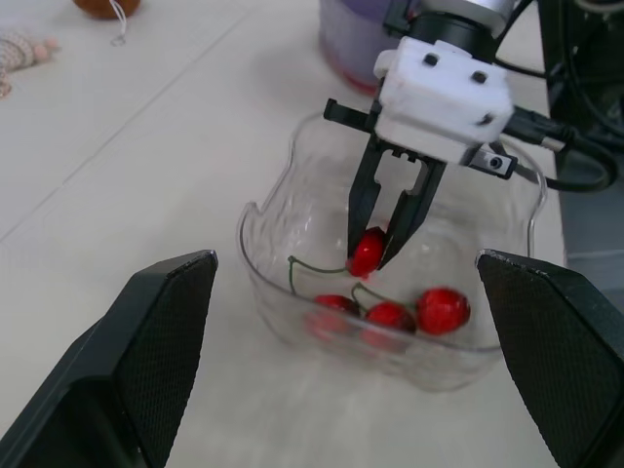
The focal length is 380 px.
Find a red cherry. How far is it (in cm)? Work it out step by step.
Location: (443, 309)
Opposite edges: (418, 313), (470, 309)
Apparent span = sqrt((470 - 418)^2 + (313 - 309)^2) = 52 px
True span ≈ 3.0 cm
Depth = focal length * true span / apparent span = 380 * 3.0 / 52 = 21.9 cm
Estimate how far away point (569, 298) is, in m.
0.067
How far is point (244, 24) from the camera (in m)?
0.492
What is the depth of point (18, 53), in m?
0.402
